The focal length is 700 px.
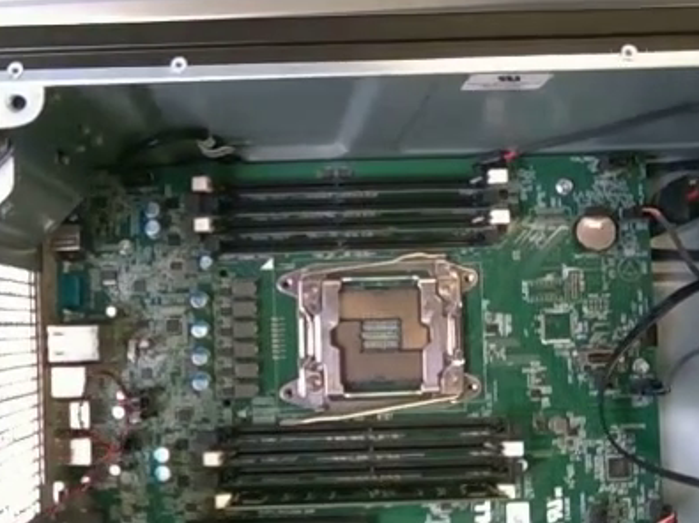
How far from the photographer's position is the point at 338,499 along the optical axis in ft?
1.112

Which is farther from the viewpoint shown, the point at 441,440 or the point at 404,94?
the point at 441,440

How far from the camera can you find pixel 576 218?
1.231 ft

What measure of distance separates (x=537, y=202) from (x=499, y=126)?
0.067 meters

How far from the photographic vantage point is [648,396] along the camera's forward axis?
1.212 ft

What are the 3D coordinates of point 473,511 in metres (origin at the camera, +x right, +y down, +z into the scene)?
(0.063, 0.128, 0.356)

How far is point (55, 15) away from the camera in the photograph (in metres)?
0.378

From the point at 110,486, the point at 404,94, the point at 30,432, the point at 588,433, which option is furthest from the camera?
the point at 588,433

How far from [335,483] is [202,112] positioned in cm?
19.3

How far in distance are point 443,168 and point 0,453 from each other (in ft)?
0.810

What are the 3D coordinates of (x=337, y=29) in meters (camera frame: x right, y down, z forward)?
(-0.004, -0.070, 0.216)

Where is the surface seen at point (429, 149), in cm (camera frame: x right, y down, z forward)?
(3.9, -5.6, 35.8)

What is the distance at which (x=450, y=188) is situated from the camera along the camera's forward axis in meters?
0.366

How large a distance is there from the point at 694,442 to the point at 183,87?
1.054 feet

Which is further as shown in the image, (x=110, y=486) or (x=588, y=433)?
(x=588, y=433)

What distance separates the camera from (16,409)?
27.4 centimetres

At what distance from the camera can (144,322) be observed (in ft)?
1.143

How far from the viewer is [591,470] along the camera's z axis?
1.193 feet

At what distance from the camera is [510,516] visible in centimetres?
35.7

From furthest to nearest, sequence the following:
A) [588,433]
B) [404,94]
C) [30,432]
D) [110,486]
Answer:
[588,433]
[110,486]
[30,432]
[404,94]

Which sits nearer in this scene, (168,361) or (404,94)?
(404,94)

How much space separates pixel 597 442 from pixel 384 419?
0.360ft

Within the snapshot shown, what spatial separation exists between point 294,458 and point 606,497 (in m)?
0.161
